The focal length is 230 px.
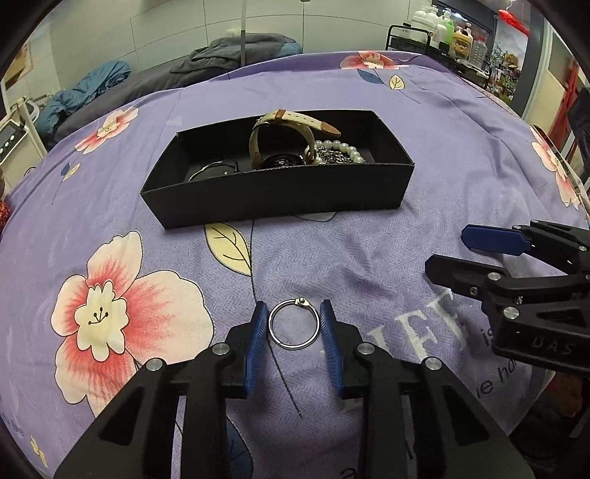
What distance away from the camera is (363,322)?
0.12 metres

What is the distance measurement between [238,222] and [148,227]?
0.09 m

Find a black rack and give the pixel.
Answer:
(410, 28)

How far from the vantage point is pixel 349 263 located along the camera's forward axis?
0.453ft

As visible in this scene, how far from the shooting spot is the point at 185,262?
0.485 ft

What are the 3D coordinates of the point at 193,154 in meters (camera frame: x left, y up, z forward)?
(0.106, 0.099, 0.207)

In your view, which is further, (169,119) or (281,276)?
(169,119)

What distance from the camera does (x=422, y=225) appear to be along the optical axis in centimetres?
14.9

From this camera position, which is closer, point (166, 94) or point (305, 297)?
point (305, 297)

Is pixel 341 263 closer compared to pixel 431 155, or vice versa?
pixel 341 263

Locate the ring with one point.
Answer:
(294, 323)

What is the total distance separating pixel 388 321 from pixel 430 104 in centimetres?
36.4

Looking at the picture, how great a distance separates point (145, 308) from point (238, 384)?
3.91 inches

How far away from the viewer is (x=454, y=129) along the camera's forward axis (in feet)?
0.77

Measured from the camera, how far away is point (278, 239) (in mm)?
155

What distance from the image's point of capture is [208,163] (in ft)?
0.70

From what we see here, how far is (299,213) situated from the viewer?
0.17 metres

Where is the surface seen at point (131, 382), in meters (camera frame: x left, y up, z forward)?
(0.057, -0.047, 0.053)
